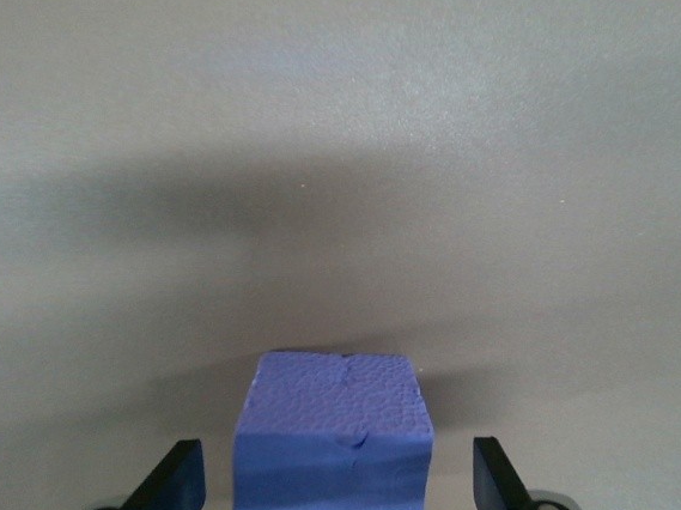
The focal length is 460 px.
- Fingertips to the blue block at (334, 435): how far?
a. 8.9 cm b. 2.7 cm c. 16.4 cm d. 4.9 cm
- d.
